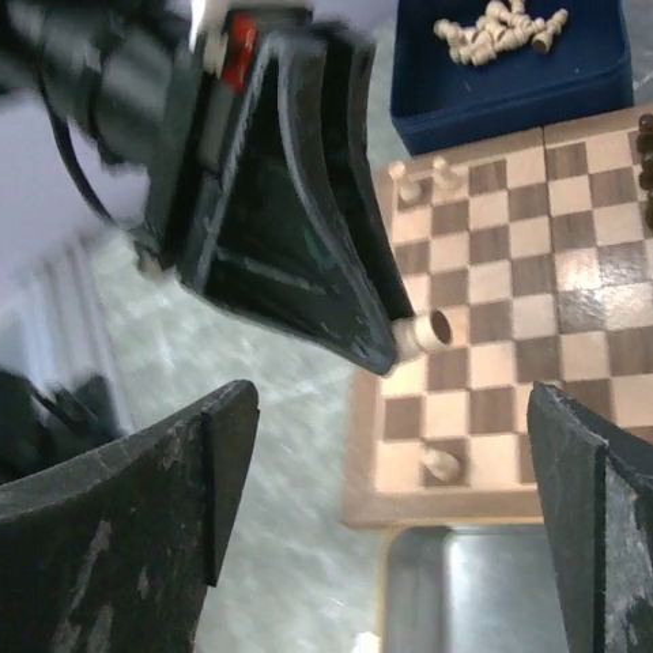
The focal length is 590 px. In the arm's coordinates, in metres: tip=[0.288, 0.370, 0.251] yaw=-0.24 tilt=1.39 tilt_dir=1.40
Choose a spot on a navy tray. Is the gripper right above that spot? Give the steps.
Navy tray: pixel (540, 101)
Going straight down, the gripper lands at: (546, 536)
Error right in the picture: about 0.033 m
Error up in the picture: about 0.296 m
Picture right, in the arm's axes = (cos(yaw), sin(yaw)) = (cos(-0.24), sin(-0.24)) = (0.971, -0.238)
Picture up, in the arm's axes = (-sin(yaw), cos(yaw)) = (0.238, 0.971)
Move = error right * picture right + error up * picture up = 0.033 * (0.971, -0.238) + 0.296 * (0.238, 0.971) = (0.102, 0.280) m
New position = tip + move = (0.288, 0.370) + (0.102, 0.280) = (0.390, 0.650) m
Distance to move = sqrt(0.102^2 + 0.280^2) = 0.298 m
Lined up (within 0.02 m)? 0.298 >= 0.02, so no
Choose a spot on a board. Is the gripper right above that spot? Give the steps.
Board: pixel (524, 248)
Going straight down, the gripper lands at: (546, 536)
Error right in the picture: about 0.007 m (as if seen from straight overhead; perspective puts the point's pixel left of the landing spot)
Error up in the picture: about 0.188 m
Picture right, in the arm's axes = (cos(yaw), sin(yaw)) = (cos(-0.24), sin(-0.24)) = (0.971, -0.238)
Picture up, in the arm's axes = (-sin(yaw), cos(yaw)) = (0.238, 0.971)
Move = error right * picture right + error up * picture up = 0.007 * (0.971, -0.238) + 0.188 * (0.238, 0.971) = (0.052, 0.181) m
New position = tip + move = (0.288, 0.370) + (0.052, 0.181) = (0.340, 0.551) m
Distance to move = sqrt(0.052^2 + 0.181^2) = 0.188 m
Lined up (within 0.02 m)? 0.188 >= 0.02, so no
